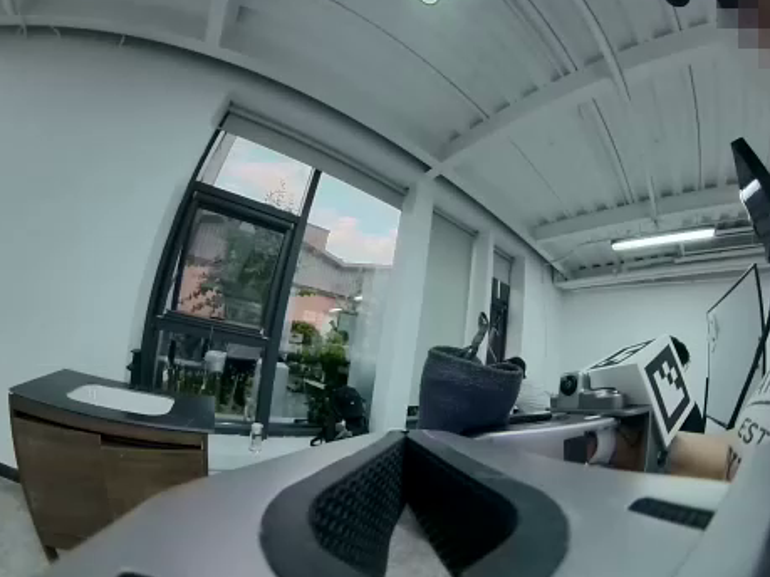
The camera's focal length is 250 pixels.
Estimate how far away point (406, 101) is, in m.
1.595
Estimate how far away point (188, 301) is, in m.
1.310
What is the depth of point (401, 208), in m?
2.209
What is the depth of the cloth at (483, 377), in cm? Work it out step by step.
Actual span ≈ 5.5 cm
Edge pixels: (422, 367), (520, 383)
Span in pixels = √((520 − 422)² + (383 − 367)²) = 99 px
Distance from the camera = focal length × actual span / span in pixels = 250 × 5.5 / 99 = 13.9 cm
